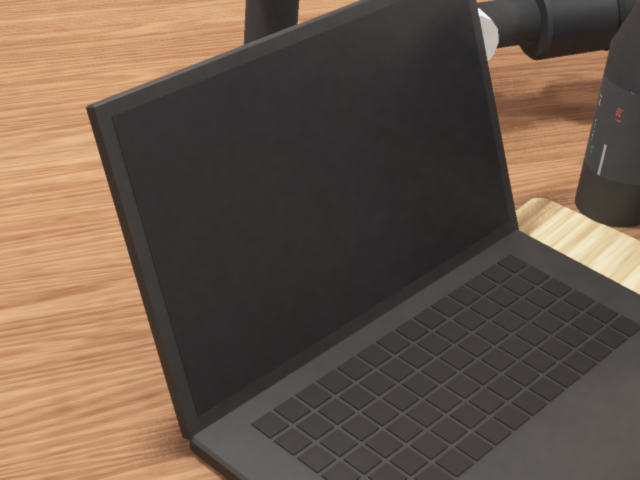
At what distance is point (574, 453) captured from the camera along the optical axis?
2.431 feet

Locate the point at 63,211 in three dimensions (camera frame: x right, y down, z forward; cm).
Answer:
(-19.1, -2.1, 92.9)

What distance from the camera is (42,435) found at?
2.417 ft

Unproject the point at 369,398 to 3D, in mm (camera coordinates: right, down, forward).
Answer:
(30, 97, 766)

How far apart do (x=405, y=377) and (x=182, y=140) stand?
210mm

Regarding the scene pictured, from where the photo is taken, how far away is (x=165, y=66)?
1131 millimetres

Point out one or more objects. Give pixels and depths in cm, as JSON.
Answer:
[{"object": "laptop", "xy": [363, 264], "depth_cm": 81.9}]

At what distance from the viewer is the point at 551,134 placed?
3.552 feet

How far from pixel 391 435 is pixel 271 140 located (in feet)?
0.63

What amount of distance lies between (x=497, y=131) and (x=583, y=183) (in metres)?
0.11

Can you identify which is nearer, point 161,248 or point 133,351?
point 161,248

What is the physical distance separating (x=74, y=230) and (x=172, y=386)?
0.762 feet

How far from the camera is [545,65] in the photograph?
119.3 cm

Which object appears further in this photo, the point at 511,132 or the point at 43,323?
the point at 511,132

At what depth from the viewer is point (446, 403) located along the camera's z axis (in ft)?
2.52

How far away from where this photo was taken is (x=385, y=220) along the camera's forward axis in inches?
32.70

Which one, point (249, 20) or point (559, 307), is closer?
point (559, 307)

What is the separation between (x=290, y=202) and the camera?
769 millimetres
